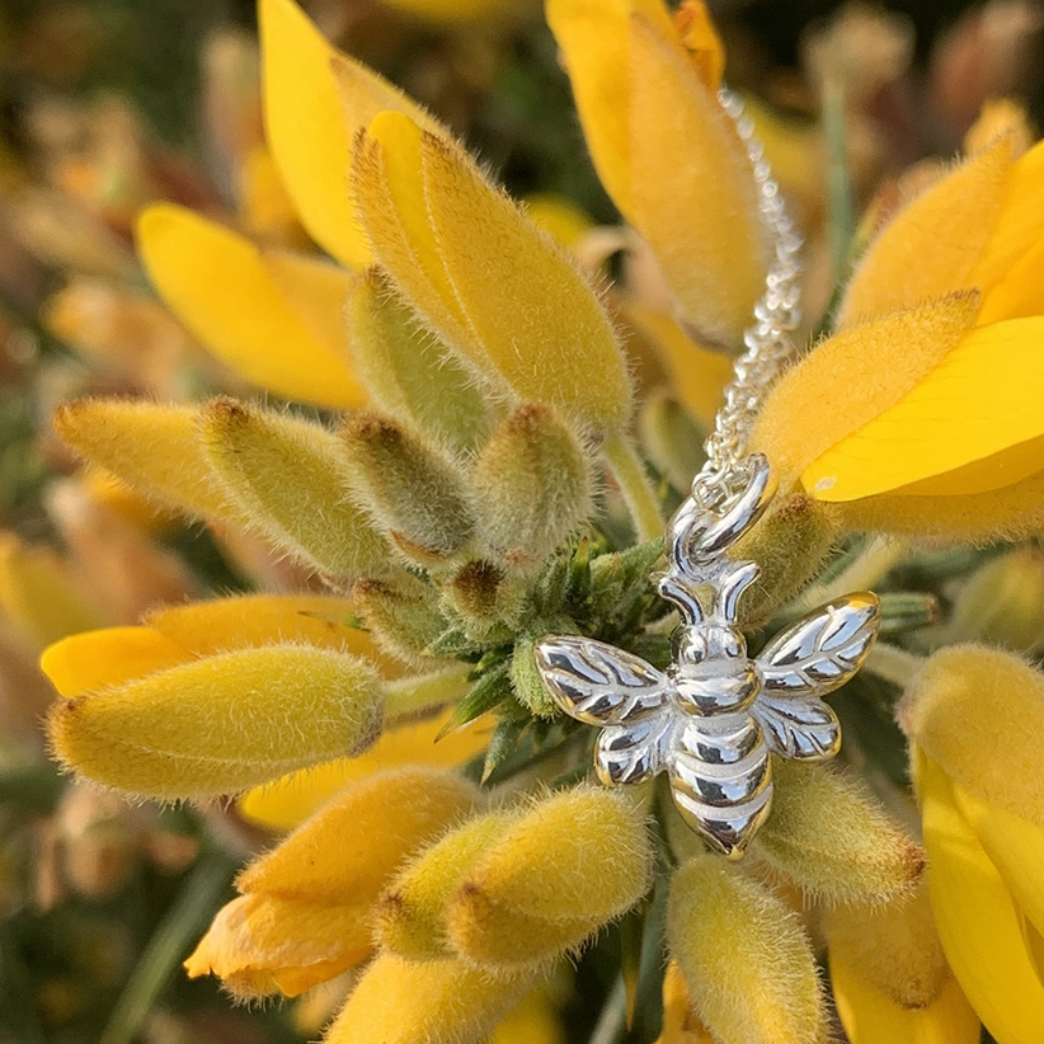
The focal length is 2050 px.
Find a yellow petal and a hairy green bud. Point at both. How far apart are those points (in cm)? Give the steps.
Yellow petal: at (988, 409), depth ~ 8.2 cm
Hairy green bud: at (292, 487), depth ~ 8.7 cm
Offset in the image plane ~ 2.9 cm
Depth offset = 8.7 - 8.2 = 0.5 cm
Total distance = sqrt(offset in the image plane**2 + depth offset**2) = sqrt(2.9**2 + 0.5**2) = 2.9 cm
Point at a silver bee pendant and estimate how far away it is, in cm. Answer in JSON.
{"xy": [714, 681], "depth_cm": 8.4}
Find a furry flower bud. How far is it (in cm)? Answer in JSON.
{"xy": [222, 723], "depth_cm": 8.4}
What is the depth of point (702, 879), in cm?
8.9
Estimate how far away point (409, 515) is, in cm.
8.8
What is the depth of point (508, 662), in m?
0.089
